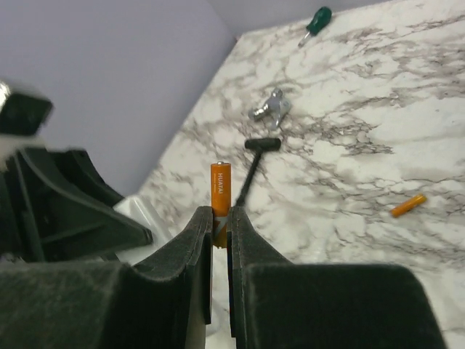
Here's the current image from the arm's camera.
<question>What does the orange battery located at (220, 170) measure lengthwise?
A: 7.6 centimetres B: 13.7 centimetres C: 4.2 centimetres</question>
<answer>C</answer>
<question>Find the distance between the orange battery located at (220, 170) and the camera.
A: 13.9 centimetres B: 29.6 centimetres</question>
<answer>A</answer>
